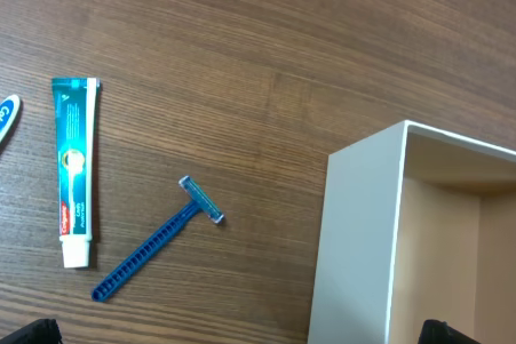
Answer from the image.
- Which way should the teal toothpaste tube slide to get farther from the centre of the photo, left or right?
- left
- Pulling the teal toothpaste tube toward the side edge of the photo it's farthest from: right or left?
- right
